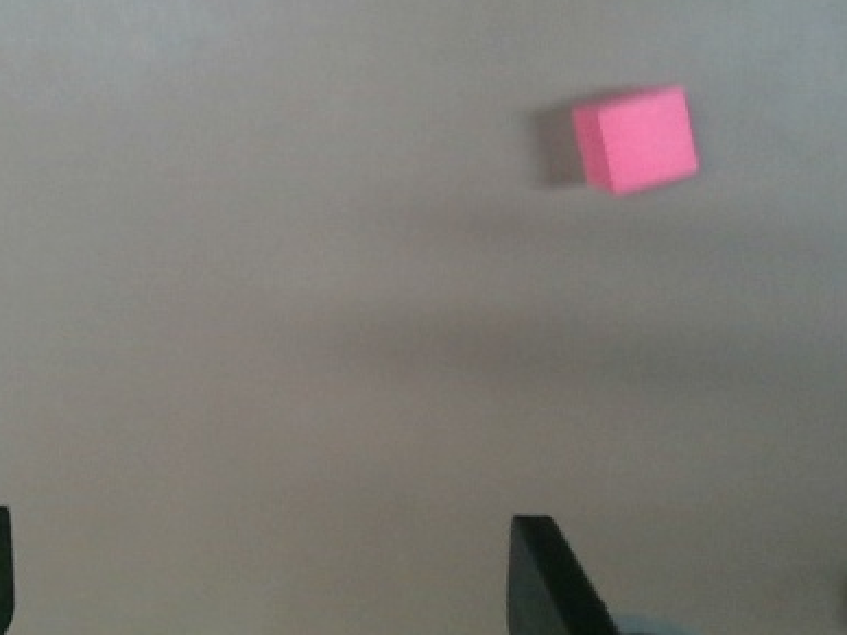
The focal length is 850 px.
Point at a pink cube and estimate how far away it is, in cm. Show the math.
Location: (636, 136)
Edge pixels: (582, 153), (691, 130)
Size in the image = √((691 - 582)² + (153 - 130)²) = 111 px
True size ≈ 7.2 cm
Depth = focal length · true size / size in the image = 850 · 7.2 / 111 = 55.1 cm
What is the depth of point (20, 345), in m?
0.667
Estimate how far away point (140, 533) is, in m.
0.697
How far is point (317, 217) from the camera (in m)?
0.645
